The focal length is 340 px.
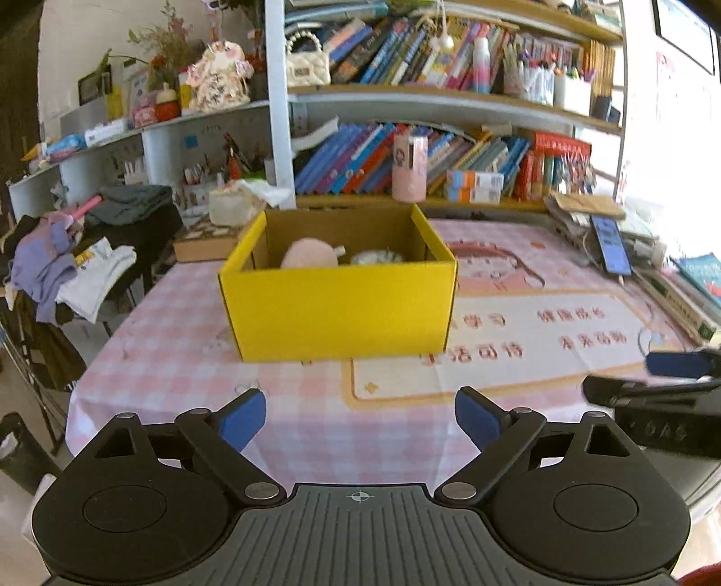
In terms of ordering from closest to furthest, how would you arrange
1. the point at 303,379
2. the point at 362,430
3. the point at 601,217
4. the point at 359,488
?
the point at 359,488 < the point at 362,430 < the point at 303,379 < the point at 601,217

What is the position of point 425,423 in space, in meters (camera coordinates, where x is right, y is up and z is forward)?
(0.061, -0.109, 0.308)

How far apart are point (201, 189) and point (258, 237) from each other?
59.1cm

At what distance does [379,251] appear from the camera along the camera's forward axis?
524 millimetres

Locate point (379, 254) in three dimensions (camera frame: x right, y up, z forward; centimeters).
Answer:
(2.6, 8.7, 51.3)

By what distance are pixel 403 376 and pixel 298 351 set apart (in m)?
0.117

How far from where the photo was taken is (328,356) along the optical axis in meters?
0.371

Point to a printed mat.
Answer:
[518,334]

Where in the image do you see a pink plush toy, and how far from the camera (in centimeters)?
[309,254], 46.1 centimeters

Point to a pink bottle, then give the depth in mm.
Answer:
(409,169), 730 mm

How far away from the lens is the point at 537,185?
34.10 inches

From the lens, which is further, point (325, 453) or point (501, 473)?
point (325, 453)

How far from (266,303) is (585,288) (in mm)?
539

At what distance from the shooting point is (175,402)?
0.318 metres

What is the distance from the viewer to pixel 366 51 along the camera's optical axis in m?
0.635

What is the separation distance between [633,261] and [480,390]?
54.8cm

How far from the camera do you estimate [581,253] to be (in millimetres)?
618

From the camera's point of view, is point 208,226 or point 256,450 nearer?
point 256,450

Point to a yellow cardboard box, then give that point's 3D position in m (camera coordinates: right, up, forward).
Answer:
(338, 311), at (-0.024, 0.000, 0.338)

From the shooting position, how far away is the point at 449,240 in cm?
67.9

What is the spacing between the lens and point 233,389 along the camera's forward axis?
0.339m

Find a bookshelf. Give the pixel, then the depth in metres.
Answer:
(451, 149), 0.782 metres
